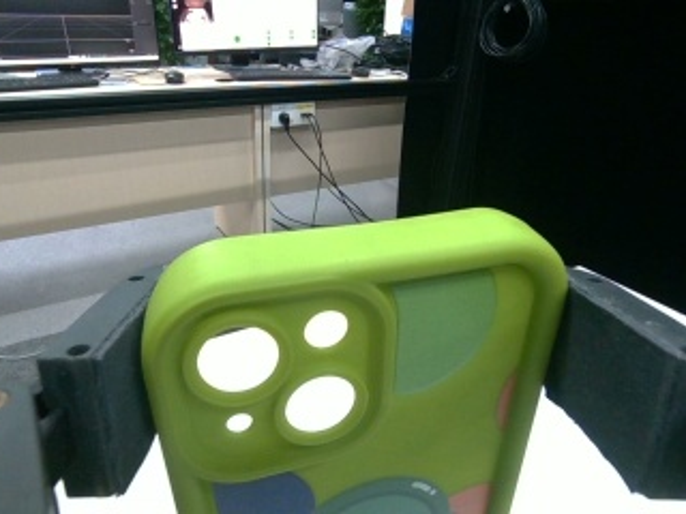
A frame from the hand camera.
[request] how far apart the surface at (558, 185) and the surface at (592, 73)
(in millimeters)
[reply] My estimate is 290 millimeters.
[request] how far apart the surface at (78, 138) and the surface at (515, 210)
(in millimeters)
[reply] My estimate is 1345 millimeters.
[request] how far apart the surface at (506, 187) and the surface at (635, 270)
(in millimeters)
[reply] My estimate is 422 millimeters.
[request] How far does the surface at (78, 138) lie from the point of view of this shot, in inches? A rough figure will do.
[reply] It's roughly 53 inches from the lens.
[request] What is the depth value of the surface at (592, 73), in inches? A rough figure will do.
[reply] About 45 inches from the camera.
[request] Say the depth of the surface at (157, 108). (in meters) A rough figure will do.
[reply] Close to 1.00 meters.
